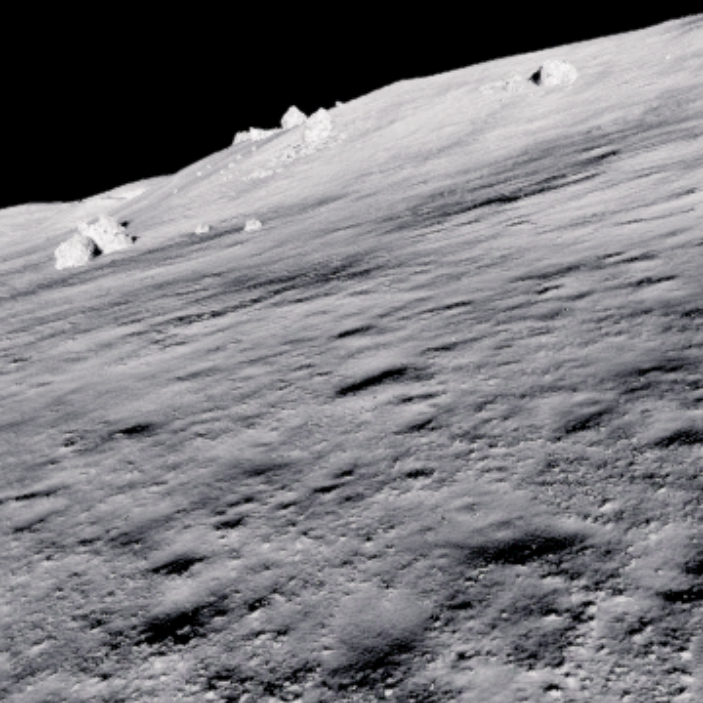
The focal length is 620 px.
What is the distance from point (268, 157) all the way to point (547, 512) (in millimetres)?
63343

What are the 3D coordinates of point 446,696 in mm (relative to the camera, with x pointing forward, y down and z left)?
(5051, 2428, -667)

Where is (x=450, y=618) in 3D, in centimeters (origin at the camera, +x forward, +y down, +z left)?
(573, 216, -81)

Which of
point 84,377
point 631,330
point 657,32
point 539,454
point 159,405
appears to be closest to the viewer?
point 539,454

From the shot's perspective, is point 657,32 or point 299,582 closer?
point 299,582

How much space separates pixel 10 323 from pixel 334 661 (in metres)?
28.8

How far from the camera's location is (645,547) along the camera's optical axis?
589 cm

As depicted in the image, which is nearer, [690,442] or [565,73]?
[690,442]

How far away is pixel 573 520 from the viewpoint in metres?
6.47

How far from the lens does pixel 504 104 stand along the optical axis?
174 feet

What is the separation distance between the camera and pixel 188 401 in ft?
41.6

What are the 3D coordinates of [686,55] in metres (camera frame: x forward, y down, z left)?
(50.27, -25.00, -28.12)

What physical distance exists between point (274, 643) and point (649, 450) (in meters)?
4.36

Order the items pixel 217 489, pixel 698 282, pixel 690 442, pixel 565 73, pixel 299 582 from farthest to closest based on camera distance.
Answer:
pixel 565 73
pixel 698 282
pixel 217 489
pixel 690 442
pixel 299 582

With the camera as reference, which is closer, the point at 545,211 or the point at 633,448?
the point at 633,448

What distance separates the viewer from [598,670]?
4.92 m

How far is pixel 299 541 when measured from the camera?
288 inches

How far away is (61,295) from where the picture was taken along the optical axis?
33798 mm

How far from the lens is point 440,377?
34.6ft

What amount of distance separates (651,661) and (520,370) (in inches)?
217

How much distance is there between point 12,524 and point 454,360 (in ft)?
24.1

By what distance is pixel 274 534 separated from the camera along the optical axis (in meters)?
7.58

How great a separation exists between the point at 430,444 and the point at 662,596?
3.58 metres
